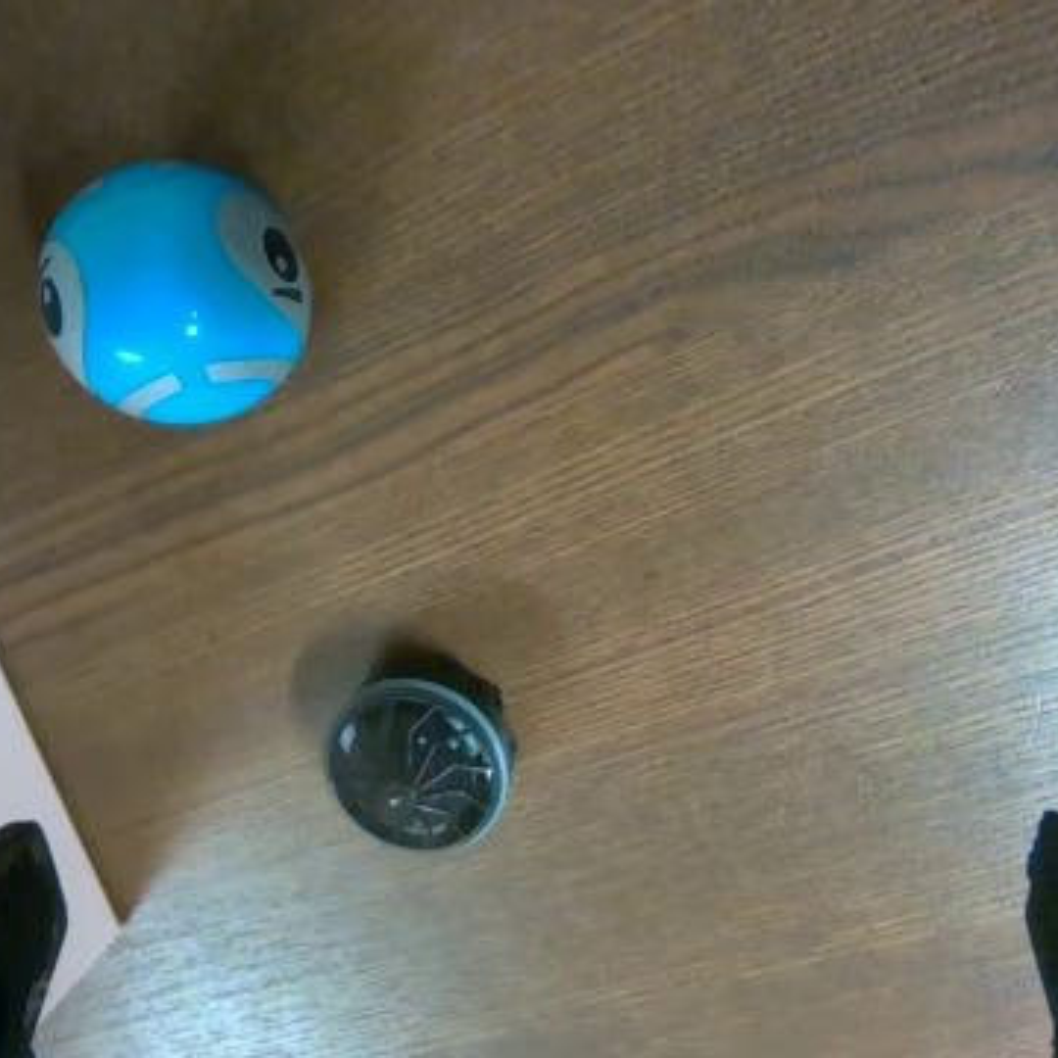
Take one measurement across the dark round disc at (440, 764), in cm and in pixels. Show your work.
Physical size ≈ 5.1 cm
Edges: (348, 703), (505, 808)
Apparent size = √((505 - 348)² + (808 - 703)²) = 189 px
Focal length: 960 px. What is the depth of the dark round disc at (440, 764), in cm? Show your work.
Distance from the camera = focal length × physical size / apparent size = 960 × 5.1 / 189 = 25.9 cm
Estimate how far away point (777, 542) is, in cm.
25.0
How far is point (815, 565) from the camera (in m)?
0.25
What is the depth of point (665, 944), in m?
0.29
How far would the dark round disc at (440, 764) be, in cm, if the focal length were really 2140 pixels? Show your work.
Distance from the camera = focal length × physical size / apparent size = 2140 × 5.1 / 189 = 57.7 cm
